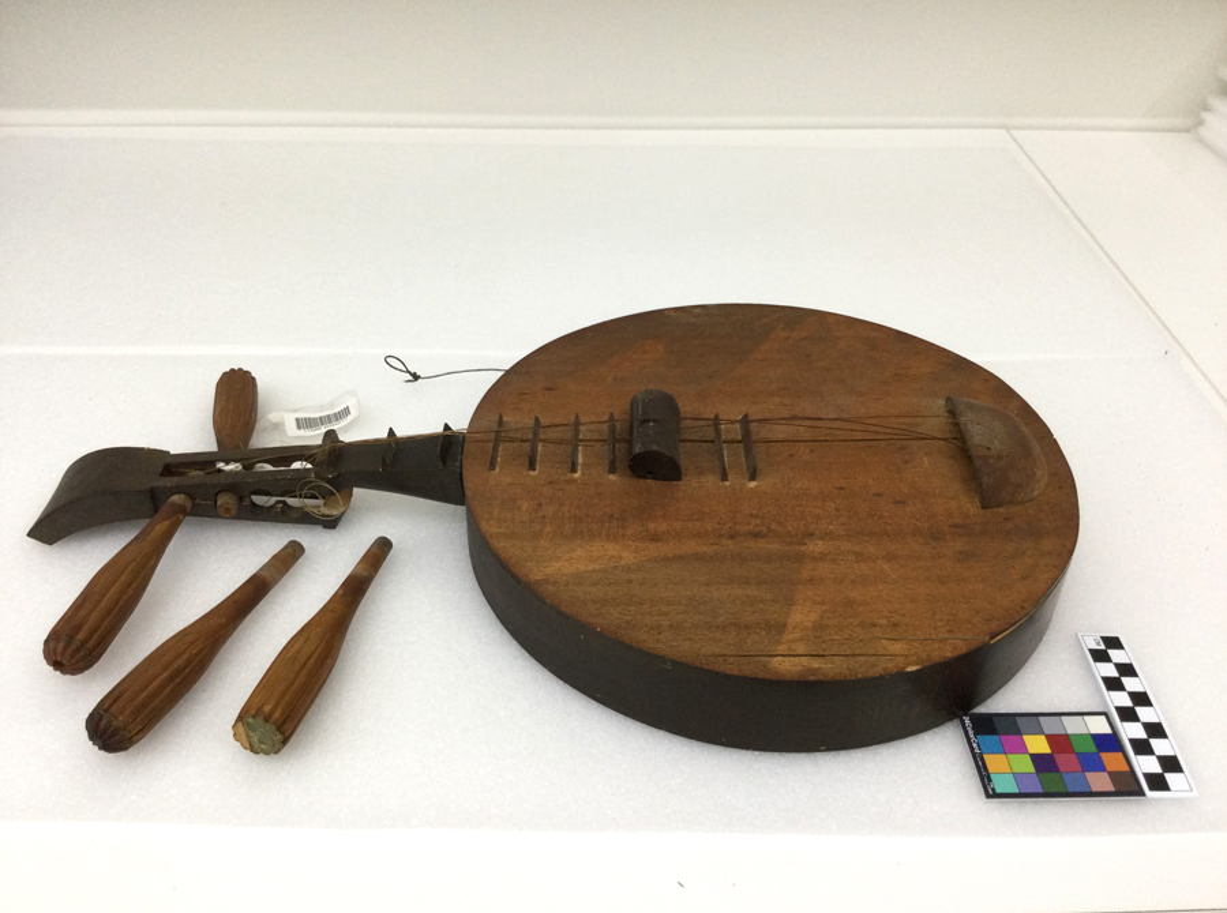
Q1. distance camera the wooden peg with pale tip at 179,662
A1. 87.4 cm

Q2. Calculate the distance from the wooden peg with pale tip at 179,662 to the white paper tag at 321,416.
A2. 24.1 cm

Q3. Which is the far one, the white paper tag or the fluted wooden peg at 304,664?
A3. The white paper tag

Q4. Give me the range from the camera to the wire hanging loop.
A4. 112.8 cm

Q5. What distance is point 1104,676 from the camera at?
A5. 92.0 cm

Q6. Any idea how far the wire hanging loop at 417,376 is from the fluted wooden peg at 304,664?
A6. 31.3 cm

